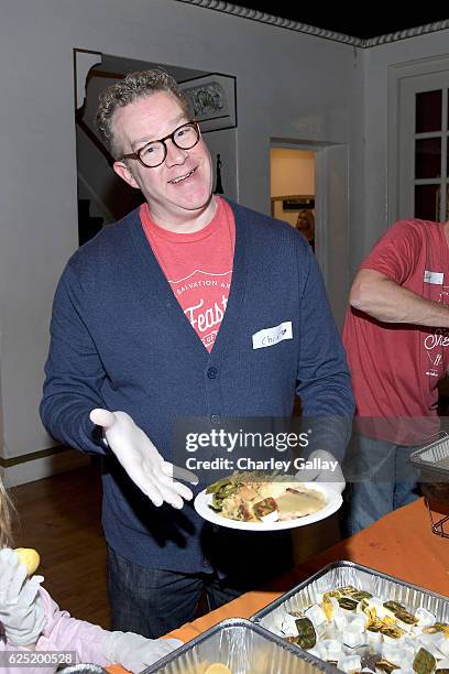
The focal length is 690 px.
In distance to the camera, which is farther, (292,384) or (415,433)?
(415,433)

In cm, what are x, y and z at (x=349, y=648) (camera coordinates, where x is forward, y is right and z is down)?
(112, 20, 50)

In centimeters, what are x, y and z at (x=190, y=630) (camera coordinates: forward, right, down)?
(122, -6, 52)

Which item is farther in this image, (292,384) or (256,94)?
(256,94)

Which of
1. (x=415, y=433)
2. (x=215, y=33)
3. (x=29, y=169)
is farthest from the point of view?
(x=215, y=33)

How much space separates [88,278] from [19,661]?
0.84 meters

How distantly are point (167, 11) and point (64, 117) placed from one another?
1101 millimetres

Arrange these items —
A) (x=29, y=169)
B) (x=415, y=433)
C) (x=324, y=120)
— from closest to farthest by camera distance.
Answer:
(x=415, y=433) < (x=29, y=169) < (x=324, y=120)

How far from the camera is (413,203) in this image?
19.0ft

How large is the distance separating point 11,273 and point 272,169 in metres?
3.88

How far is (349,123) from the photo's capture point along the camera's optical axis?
586 centimetres

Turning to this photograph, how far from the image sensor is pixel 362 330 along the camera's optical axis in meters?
2.19

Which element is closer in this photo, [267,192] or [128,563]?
[128,563]

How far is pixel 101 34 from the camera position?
4.09 m

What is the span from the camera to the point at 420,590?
47.4 inches

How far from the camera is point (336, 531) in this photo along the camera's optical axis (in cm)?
317

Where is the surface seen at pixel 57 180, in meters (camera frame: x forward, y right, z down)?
(3.95, -0.95, -0.90)

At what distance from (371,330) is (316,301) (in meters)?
0.61

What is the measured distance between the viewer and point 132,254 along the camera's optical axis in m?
1.55

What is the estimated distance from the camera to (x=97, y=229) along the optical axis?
18.1ft

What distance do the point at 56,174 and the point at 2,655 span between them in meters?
3.37

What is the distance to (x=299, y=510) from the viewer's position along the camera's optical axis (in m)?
1.15

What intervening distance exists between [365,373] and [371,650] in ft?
3.76
